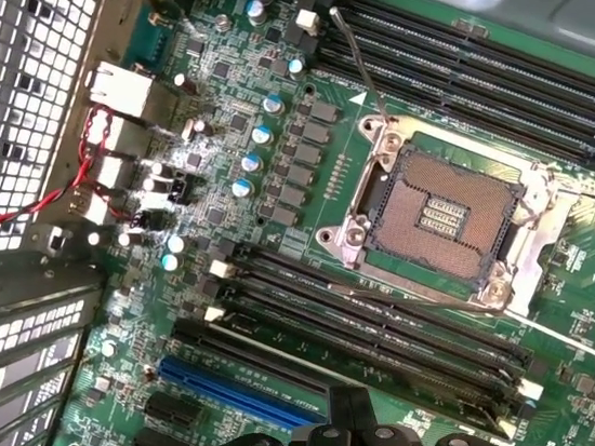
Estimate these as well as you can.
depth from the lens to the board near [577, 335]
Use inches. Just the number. 8
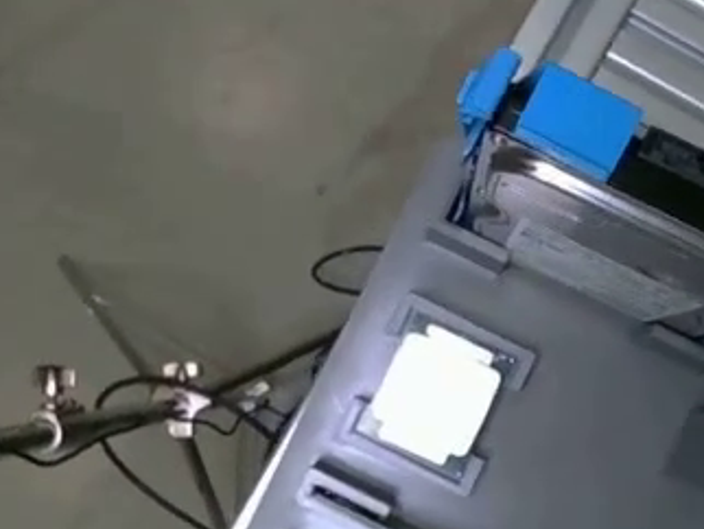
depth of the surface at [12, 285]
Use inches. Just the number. 51
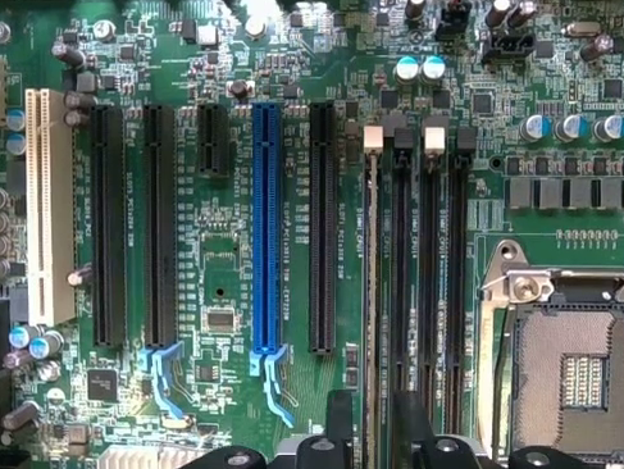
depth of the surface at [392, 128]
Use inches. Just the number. 7
